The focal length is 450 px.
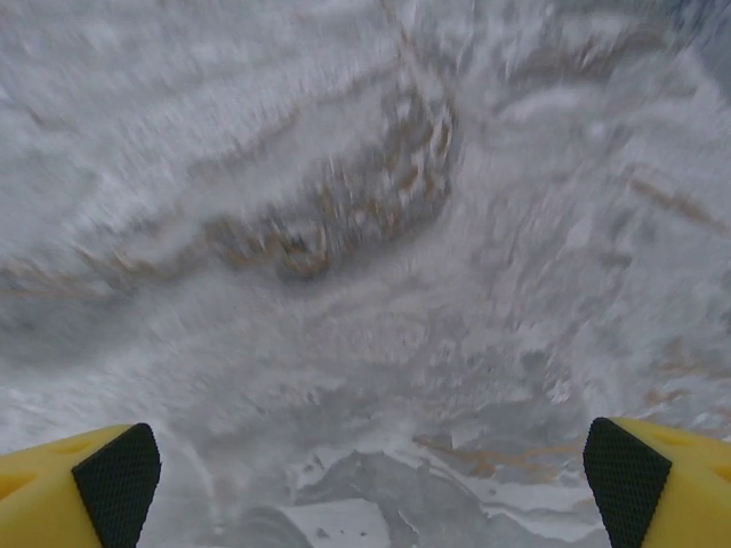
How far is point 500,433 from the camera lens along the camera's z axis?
0.155 metres

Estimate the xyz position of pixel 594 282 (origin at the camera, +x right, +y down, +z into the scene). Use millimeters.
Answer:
(90, 3, 175)

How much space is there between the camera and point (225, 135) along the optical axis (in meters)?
0.185

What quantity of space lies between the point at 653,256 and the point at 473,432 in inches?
4.14

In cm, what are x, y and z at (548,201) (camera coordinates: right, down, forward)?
(7.6, -3.1, 18.6)

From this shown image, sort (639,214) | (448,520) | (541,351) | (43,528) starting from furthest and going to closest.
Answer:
1. (639,214)
2. (541,351)
3. (448,520)
4. (43,528)

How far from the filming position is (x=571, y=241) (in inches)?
7.11

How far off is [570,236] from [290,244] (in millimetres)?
113

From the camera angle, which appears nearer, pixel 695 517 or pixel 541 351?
pixel 695 517

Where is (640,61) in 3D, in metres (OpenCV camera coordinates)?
(0.132, -0.104, 0.214)

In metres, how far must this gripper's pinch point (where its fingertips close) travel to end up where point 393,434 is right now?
0.063

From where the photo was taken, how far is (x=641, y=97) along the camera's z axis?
207 mm

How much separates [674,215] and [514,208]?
70 mm

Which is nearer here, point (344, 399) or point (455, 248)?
point (344, 399)

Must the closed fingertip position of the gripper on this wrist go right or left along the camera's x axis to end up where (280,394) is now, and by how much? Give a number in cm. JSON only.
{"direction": "left", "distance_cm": 3.1}

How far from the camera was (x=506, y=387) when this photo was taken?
0.160 meters

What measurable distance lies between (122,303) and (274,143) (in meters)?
0.086

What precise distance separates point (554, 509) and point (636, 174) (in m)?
0.142

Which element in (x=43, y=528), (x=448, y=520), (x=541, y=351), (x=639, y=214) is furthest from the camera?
(x=639, y=214)

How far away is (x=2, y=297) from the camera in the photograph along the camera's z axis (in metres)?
0.158

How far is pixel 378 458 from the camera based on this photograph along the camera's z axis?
0.150m

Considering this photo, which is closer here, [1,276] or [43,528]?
[43,528]

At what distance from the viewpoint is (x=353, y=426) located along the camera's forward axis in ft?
0.500

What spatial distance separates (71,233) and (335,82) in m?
0.123

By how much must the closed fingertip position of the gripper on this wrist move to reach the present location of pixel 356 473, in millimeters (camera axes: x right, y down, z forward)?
(-4, 31, 55)

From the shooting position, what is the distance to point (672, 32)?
0.726 feet

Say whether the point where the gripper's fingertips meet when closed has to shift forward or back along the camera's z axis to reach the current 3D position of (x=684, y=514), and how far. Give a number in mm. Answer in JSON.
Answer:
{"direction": "back", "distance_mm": 27}
